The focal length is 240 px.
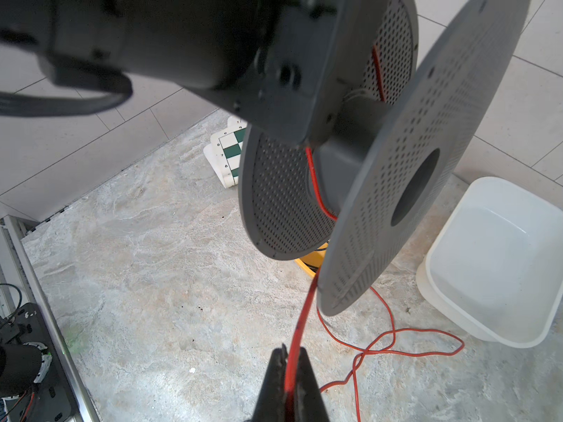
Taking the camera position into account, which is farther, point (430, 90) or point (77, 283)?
point (77, 283)

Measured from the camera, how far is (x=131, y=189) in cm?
52.1

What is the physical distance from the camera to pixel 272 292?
397 mm

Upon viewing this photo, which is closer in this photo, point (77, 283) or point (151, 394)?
point (151, 394)

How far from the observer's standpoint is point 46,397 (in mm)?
339

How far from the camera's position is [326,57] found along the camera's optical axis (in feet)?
0.213

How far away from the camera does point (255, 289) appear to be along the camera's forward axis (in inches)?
15.83

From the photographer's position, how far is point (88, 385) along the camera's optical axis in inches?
13.87

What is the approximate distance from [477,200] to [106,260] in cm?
69.8

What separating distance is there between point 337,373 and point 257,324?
139mm

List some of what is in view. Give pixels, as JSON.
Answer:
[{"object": "red cable", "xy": [303, 314]}]

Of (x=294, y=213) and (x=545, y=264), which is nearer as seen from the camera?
(x=294, y=213)

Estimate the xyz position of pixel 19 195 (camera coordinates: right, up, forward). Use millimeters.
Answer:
(-527, 30, 502)

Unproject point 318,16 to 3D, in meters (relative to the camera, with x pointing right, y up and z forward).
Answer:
(0.010, 0.047, 0.064)

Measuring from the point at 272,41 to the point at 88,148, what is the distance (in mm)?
628

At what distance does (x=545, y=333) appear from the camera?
28.4cm

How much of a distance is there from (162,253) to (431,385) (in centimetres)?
48.4

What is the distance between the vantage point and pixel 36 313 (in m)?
0.399
